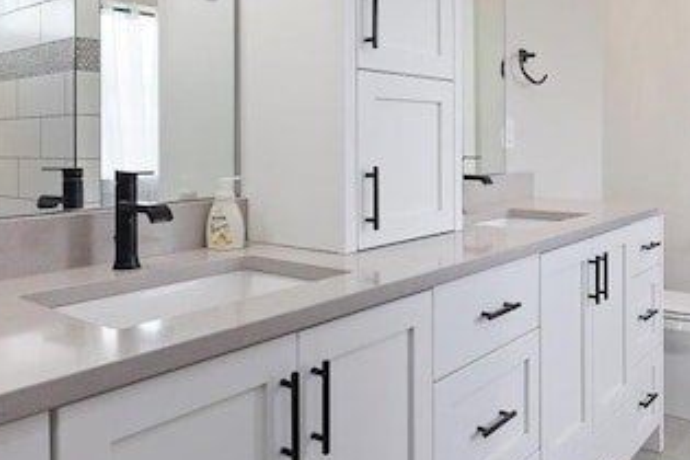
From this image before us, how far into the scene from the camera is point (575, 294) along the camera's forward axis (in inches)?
72.6

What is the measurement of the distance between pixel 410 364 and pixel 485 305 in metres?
0.28

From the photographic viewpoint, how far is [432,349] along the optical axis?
133 centimetres

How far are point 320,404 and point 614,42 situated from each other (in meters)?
2.97

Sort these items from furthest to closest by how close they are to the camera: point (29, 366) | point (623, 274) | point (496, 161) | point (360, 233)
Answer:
point (496, 161) → point (623, 274) → point (360, 233) → point (29, 366)

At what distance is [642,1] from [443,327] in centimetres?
267

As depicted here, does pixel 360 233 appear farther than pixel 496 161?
No

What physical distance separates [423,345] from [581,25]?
2.42m

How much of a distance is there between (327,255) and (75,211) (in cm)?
52

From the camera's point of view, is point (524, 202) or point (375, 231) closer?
point (375, 231)

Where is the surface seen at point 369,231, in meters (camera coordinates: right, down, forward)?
(0.06, 0.00, 1.59)

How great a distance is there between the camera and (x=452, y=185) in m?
1.86

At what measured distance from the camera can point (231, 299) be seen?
1.47 meters

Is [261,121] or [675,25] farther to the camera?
[675,25]

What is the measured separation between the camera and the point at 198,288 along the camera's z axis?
1.43 metres

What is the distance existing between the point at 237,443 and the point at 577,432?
1216mm

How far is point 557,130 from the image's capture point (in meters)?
2.99

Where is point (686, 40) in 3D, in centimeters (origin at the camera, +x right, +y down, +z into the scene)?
(168, -93, 317)

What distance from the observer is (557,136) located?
9.83 feet

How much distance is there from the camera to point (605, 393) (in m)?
2.05

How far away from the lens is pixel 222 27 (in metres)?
1.67

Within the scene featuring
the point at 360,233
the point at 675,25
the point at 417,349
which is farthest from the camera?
the point at 675,25

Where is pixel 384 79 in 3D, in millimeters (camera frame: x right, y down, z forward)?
(96, -359, 1590)
